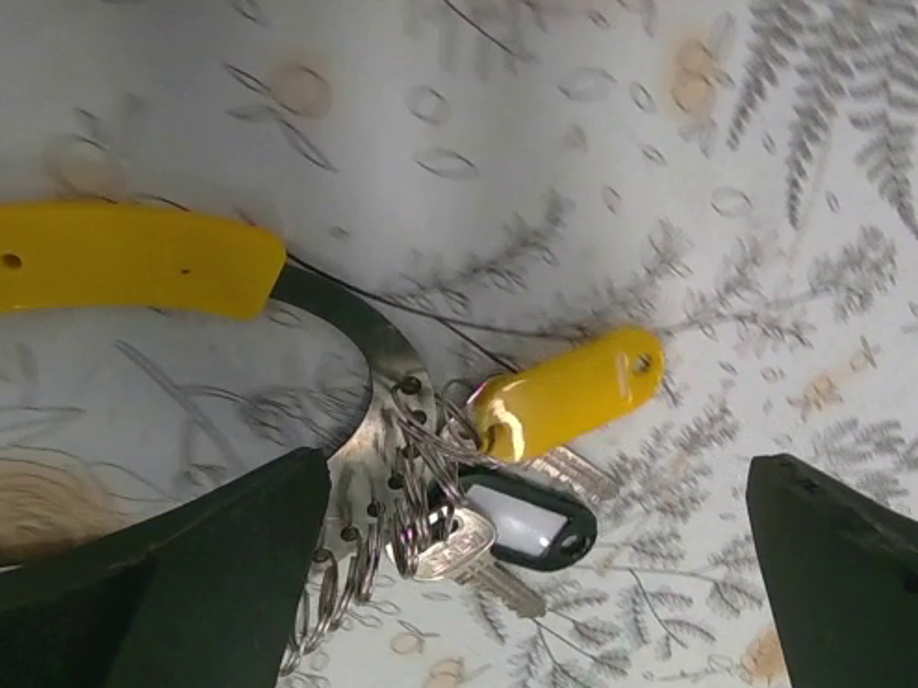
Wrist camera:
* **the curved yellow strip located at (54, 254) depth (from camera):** 116 mm.
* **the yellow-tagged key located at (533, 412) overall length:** 46 mm.
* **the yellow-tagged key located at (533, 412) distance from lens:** 158 mm.
